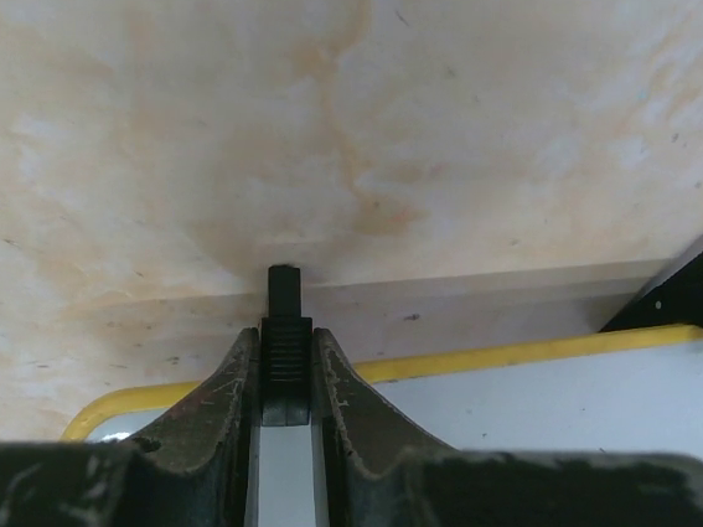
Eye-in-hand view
[request] what is distance of the spot at pixel 660,192 to the camera
Measure in millimeters.
[reply] The estimated depth of the spot at pixel 660,192 from the camera is 163 mm.
[request] what is distance of the spot at pixel 685,256 to the camera
Measure in millimeters.
[reply] The estimated depth of the spot at pixel 685,256 from the camera is 200 mm.
[request] what is distance of the spot at pixel 244,202 to the camera
Measure in millimeters.
[reply] The estimated depth of the spot at pixel 244,202 from the camera is 126 mm.
[request] what is distance of the spot at pixel 247,134 to the camera
Measure in millimeters.
[reply] The estimated depth of the spot at pixel 247,134 from the camera is 110 mm.
